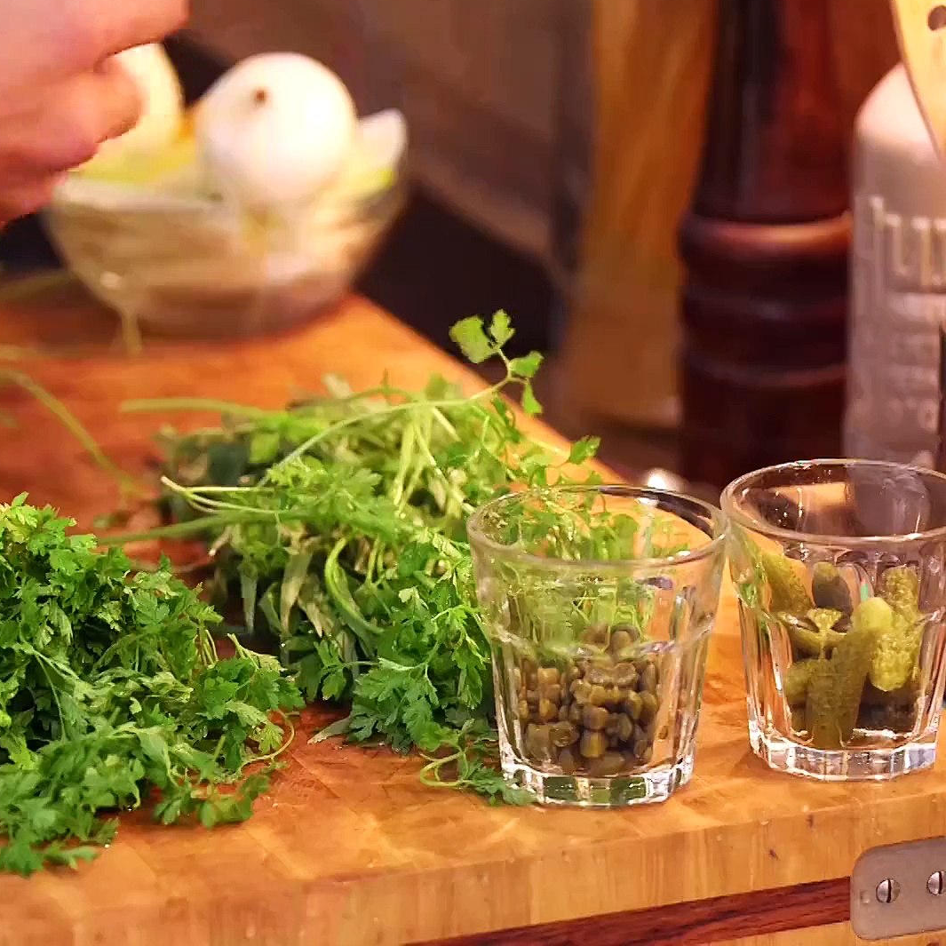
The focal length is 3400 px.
Before I do anything, I need to know how wide the cornichon near (846, 677) is. Roughly is fine.
13 mm
how wide is the white onion near (276, 131), more than 100 mm?
(a) No (b) Yes
a
For this image, determine the depth of the glass bowl near (217, 255).
(a) 401 mm (b) 745 mm (c) 1383 mm (d) 2568 mm
c
I need the length of the cornichon near (846, 677).
(a) 340 mm (b) 90 mm (c) 46 mm (d) 175 mm
c
